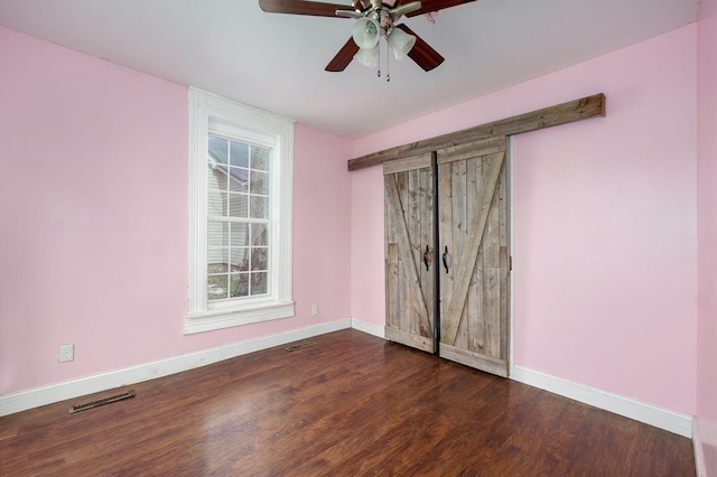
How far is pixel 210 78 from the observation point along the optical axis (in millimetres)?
2832

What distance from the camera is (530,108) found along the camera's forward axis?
2797 mm

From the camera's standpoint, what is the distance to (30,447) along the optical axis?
1.88 metres

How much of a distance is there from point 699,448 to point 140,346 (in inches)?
162

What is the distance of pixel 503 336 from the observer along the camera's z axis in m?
2.85

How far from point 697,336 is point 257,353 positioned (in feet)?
12.3

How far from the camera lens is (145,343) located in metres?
2.77

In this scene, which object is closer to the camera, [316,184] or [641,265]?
[641,265]

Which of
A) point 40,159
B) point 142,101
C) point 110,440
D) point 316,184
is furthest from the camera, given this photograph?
point 316,184

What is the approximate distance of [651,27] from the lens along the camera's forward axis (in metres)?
2.09

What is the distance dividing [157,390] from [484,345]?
9.87 feet

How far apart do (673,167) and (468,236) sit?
153cm

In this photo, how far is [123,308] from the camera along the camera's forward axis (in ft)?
8.74

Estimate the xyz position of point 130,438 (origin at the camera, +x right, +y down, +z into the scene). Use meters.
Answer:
(-1.49, 1.31, 1.98)

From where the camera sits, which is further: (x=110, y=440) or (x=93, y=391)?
(x=93, y=391)

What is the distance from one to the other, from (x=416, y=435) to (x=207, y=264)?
253cm

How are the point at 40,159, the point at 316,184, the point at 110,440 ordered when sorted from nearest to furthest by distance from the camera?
the point at 110,440 → the point at 40,159 → the point at 316,184

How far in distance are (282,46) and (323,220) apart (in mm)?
2241

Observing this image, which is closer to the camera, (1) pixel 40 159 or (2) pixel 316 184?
(1) pixel 40 159

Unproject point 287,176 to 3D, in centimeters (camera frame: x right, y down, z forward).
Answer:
(-89, -78, 380)

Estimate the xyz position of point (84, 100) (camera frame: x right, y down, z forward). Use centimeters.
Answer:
(-225, -114, 248)

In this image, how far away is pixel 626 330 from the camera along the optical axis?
228 cm

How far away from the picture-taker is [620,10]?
1942 millimetres
